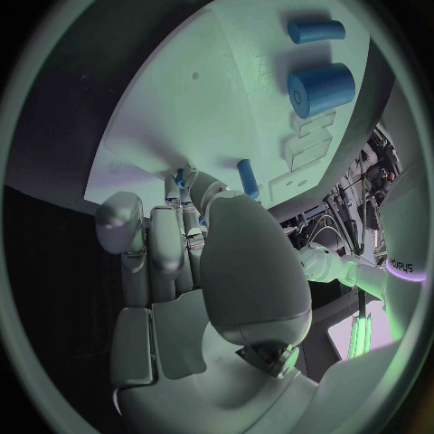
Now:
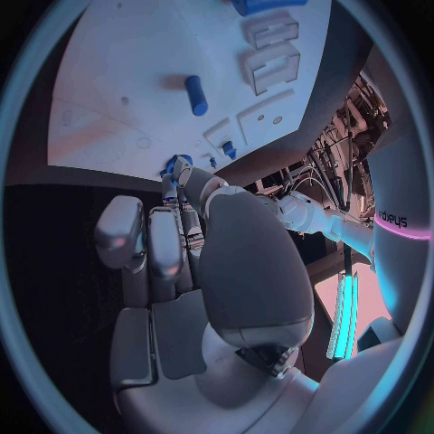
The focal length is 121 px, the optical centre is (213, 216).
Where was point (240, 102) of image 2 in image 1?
[275, 173]
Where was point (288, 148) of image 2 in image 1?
[307, 199]
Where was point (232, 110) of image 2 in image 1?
[266, 179]
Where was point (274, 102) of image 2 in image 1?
[302, 171]
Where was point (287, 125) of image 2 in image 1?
[309, 184]
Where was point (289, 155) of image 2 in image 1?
[307, 203]
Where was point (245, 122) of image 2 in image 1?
[275, 187]
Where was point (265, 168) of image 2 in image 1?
[283, 215]
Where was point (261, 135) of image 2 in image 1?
[286, 194]
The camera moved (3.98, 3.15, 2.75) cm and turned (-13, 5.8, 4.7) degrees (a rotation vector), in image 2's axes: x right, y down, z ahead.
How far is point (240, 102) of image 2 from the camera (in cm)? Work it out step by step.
In image 1: (275, 173)
Lens distortion: too large to triangulate
Estimated depth ≈ 15.5 cm
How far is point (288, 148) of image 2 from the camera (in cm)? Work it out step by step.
In image 1: (307, 199)
Lens distortion: too large to triangulate
Estimated depth ≈ 39.2 cm
